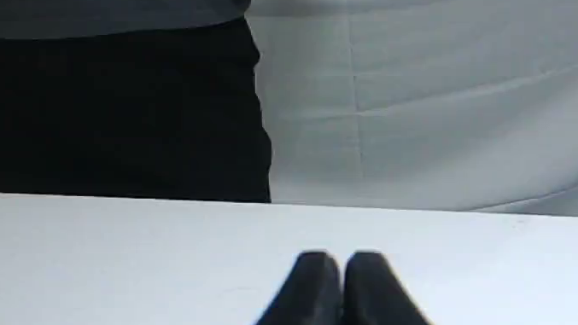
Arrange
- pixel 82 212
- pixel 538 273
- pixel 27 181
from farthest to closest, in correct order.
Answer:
pixel 27 181 > pixel 82 212 > pixel 538 273

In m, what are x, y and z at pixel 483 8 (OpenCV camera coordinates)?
(0.281, -0.223, 1.104)

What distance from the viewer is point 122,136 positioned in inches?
30.85

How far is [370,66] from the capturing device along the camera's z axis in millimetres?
1163

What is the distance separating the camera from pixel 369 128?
47.81 inches

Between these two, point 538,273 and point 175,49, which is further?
point 175,49

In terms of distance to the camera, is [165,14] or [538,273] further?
[165,14]

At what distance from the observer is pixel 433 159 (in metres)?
1.24

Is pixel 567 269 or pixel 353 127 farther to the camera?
pixel 353 127

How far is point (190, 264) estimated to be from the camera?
0.61 m

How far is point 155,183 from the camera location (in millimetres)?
811

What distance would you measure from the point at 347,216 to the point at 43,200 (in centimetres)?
27.5

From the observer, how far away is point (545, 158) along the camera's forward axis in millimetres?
1221

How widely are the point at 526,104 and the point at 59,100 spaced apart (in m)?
0.72

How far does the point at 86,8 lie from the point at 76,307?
293 mm

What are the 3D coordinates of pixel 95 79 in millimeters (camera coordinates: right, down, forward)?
(-184, -79, 755)

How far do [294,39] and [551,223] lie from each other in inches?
22.88

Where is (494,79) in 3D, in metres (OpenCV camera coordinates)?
(0.312, -0.125, 1.161)

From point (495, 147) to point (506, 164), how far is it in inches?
1.44

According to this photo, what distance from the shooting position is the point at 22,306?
0.56 metres

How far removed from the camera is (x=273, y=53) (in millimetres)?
1158

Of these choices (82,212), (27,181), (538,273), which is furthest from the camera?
(27,181)

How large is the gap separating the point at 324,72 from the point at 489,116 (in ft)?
0.88
